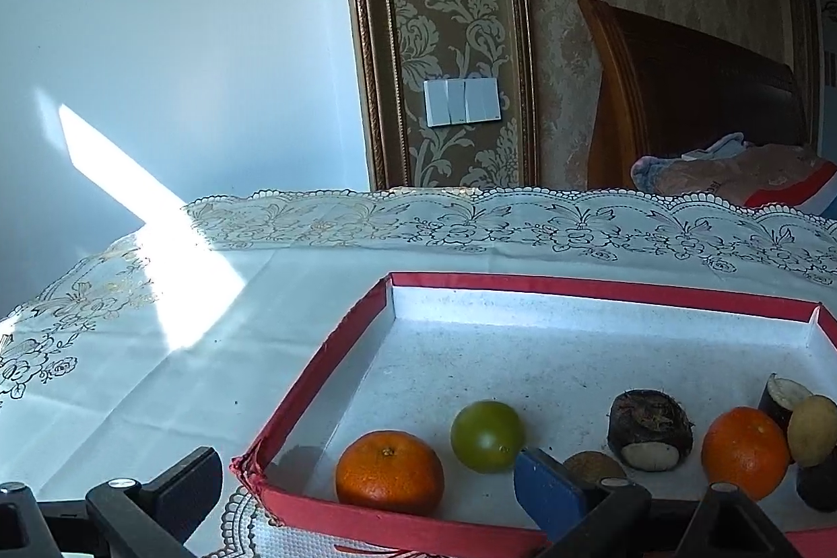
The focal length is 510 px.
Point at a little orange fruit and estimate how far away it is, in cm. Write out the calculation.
Location: (387, 468)
Edge pixels: (338, 462), (443, 478)
Apparent span = sqrt((443 - 338)^2 + (478 - 462)^2) = 106 px
True span ≈ 4.1 cm
Depth = focal length * true span / apparent span = 510 * 4.1 / 106 = 19.7 cm
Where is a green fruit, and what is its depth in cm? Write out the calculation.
Location: (488, 429)
Edge pixels: (450, 436), (524, 436)
Apparent span = 524 - 450 = 74 px
True span ≈ 3.2 cm
Depth = focal length * true span / apparent span = 510 * 3.2 / 74 = 22.1 cm
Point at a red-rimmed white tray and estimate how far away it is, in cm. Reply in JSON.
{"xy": [428, 344], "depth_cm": 31.7}
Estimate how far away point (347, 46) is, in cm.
76.8
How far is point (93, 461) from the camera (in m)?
0.245
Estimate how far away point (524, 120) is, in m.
0.978
